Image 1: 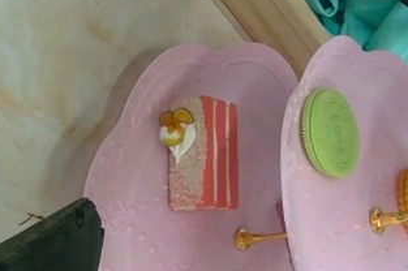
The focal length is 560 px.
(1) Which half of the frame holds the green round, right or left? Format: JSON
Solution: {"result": "right"}
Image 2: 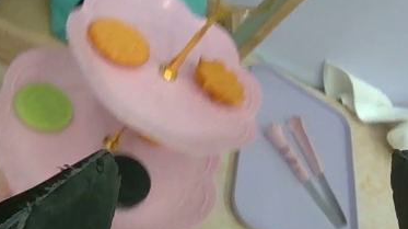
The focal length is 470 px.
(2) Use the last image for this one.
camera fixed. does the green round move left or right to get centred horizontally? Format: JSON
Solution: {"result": "right"}
